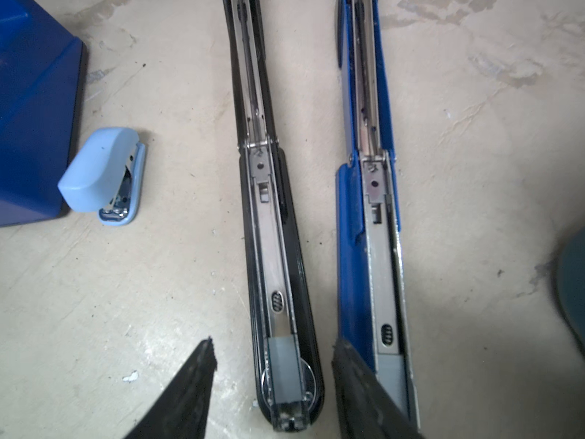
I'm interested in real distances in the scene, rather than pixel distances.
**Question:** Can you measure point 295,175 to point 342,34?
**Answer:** 10.2 cm

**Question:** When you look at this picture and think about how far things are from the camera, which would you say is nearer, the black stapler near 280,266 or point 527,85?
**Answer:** the black stapler near 280,266

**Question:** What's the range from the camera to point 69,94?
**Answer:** 17.7 cm

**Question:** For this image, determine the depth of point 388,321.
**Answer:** 12.1 cm

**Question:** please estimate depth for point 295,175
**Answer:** 16.9 cm

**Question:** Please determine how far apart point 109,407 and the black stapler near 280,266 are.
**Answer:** 13.0 cm

